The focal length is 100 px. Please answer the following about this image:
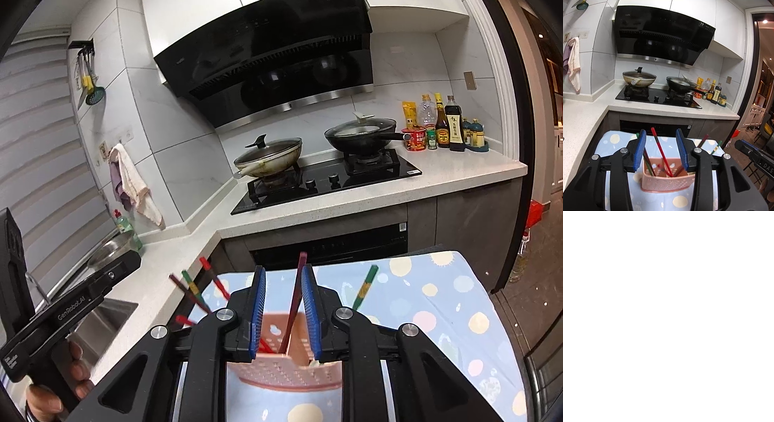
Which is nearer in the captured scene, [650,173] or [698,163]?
[698,163]

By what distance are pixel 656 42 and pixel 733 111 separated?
1164 mm

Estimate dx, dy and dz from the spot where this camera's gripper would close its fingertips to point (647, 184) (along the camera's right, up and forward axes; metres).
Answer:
(-0.041, -0.182, 0.078)

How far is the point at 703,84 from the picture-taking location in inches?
50.23

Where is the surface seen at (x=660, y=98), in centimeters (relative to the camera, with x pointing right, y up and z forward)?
(-7.1, 6.7, 90.6)

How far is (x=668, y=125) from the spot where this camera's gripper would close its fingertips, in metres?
0.66

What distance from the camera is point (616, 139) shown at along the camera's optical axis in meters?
0.41

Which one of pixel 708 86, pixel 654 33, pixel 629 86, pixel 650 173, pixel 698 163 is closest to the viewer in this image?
pixel 698 163

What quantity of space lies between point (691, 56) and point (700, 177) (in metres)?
1.14

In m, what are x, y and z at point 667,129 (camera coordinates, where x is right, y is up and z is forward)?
(-0.006, -0.195, 0.796)

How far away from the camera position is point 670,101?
871mm

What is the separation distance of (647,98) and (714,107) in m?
0.73

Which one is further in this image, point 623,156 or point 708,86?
point 708,86

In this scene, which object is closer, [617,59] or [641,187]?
[641,187]

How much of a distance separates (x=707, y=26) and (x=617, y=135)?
1069mm

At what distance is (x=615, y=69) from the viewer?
1010mm

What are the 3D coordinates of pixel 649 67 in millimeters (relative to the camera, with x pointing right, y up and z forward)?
(-214, 449, 1093)

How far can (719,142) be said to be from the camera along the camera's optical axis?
0.904ft

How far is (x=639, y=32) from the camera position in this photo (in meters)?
0.67

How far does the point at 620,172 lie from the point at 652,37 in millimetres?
999

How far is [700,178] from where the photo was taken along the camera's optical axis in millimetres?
51

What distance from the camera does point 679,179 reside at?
203 mm

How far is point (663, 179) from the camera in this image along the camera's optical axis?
19.1 cm

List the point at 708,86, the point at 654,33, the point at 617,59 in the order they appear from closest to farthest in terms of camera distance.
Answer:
the point at 654,33 < the point at 617,59 < the point at 708,86

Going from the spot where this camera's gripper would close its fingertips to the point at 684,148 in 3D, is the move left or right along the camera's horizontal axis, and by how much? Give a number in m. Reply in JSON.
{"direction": "right", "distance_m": 0.026}

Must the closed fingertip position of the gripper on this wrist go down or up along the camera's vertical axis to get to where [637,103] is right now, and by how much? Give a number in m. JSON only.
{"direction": "up", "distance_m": 0.053}

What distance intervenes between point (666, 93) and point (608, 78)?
627 millimetres
